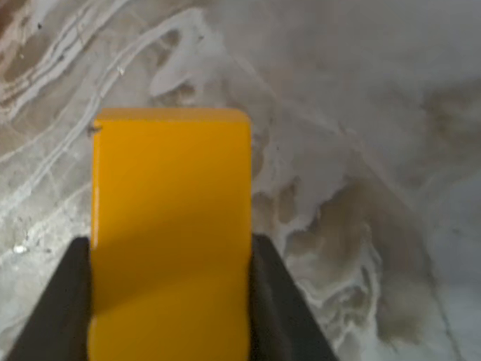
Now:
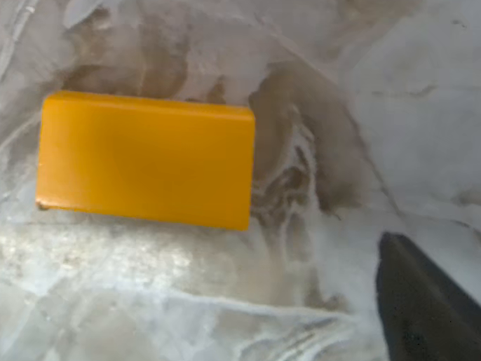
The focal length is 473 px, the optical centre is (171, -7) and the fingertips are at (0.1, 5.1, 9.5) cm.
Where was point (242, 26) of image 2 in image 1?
[324, 132]
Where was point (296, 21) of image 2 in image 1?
[381, 139]
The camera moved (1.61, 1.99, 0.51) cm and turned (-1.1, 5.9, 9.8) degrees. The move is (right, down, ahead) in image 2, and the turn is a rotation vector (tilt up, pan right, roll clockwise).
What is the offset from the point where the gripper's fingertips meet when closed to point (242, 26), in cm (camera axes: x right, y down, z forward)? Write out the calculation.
Match in image 1: (324, 132)
Lens distortion: small, but non-square pixels can throw off triangulation
Estimated depth ≈ 14.5 cm
Right of the camera = (x - centre x) × depth / focal length = (242 - 171) × 14.5 / 473 = 2.2 cm
Down from the camera = (y - centre y) × depth / focal length = (26 - (-7)) × 14.5 / 473 = 1.0 cm
Offset = (right, down, depth) - fingertips = (2.2, 1.0, 14.5) - (0.1, 5.1, 9.5) = (2.1, -4.1, 5.0) cm
Between the fingers? no
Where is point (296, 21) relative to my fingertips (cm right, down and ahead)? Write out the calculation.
Match in image 1: (381, 139)
Lens distortion: small, but non-square pixels can throw off triangulation
Estimated depth ≈ 14.4 cm
Right of the camera = (x - centre x) × depth / focal length = (296 - 171) × 14.4 / 473 = 3.8 cm
Down from the camera = (y - centre y) × depth / focal length = (21 - (-7)) × 14.4 / 473 = 0.9 cm
Offset = (right, down, depth) - fingertips = (3.8, 0.9, 14.4) - (0.1, 5.1, 9.5) = (3.7, -4.2, 4.9) cm
Between the fingers? no
